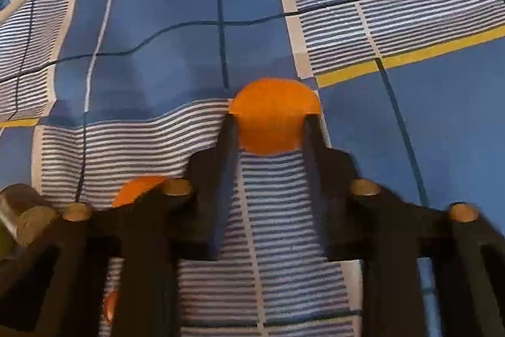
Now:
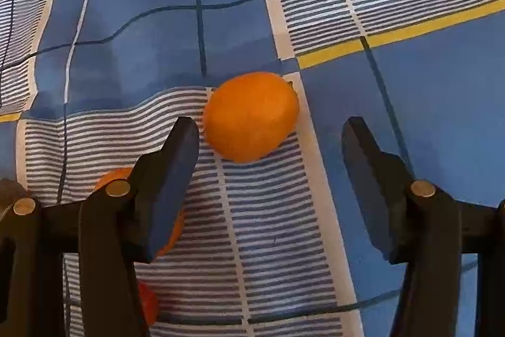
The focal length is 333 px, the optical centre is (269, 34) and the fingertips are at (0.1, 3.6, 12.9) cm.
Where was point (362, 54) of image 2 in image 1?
[377, 75]
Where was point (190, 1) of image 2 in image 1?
[212, 18]
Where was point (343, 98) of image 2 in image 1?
[358, 116]
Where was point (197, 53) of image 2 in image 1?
[220, 67]
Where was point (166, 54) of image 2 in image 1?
[189, 68]
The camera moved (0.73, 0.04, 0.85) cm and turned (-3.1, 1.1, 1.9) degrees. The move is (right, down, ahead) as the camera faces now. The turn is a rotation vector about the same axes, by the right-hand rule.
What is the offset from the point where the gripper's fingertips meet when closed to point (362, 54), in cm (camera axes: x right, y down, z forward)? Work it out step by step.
In image 1: (377, 75)
Lens distortion: small
Without the rotation = (377, 75) rotated by (3.1, -1.1, -1.9) degrees = (370, 53)
Disparity in x = 370 - 362 = 8 px, too small to triangulate
Depth ≈ 15.0 cm
Right of the camera = (x - centre x) · depth / focal length = (362 - 269) · 15.0 / 333 = 4.2 cm
Down from the camera = (y - centre y) · depth / focal length = (54 - 34) · 15.0 / 333 = 0.9 cm
Offset = (right, down, depth) - fingertips = (4.2, 0.9, 15.0) - (0.1, 3.6, 12.9) = (4.1, -2.7, 2.1) cm
Is that point where the fingertips would close? no
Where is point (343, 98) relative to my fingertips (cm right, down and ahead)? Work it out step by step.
In image 1: (358, 116)
Lens distortion: too large to triangulate
Depth ≈ 13.9 cm
Right of the camera ≈ 3.2 cm
Down from the camera ≈ 2.8 cm
Offset = (right, down, depth) - fingertips = (3.2, 2.8, 13.9) - (0.1, 3.6, 12.9) = (3.1, -0.8, 1.0) cm
Is that point where the fingertips would close? maybe
